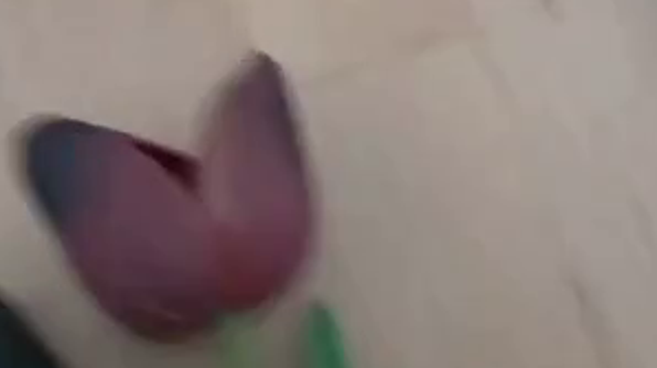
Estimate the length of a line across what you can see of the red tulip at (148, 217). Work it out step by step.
True span ~ 4.0 cm
Edges: (63, 243), (304, 171)
Span in pixels = sqrt((304 - 63)**2 + (243 - 171)**2) = 252 px
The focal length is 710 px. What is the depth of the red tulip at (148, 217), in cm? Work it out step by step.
Depth = focal length * true span / span in pixels = 710 * 4.0 / 252 = 11.3 cm
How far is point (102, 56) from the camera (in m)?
0.14
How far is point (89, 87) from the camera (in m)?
0.14
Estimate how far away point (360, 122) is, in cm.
14.7
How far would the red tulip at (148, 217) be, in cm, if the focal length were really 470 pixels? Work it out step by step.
Depth = focal length * true span / span in pixels = 470 * 4.0 / 252 = 7.5 cm
